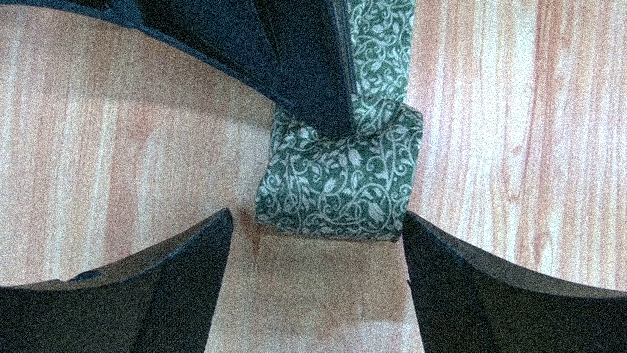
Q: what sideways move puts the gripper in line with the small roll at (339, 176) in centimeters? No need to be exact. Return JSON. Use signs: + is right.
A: {"right_cm": 1}
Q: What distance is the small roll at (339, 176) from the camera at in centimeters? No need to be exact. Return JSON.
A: {"estimate_cm": 12}
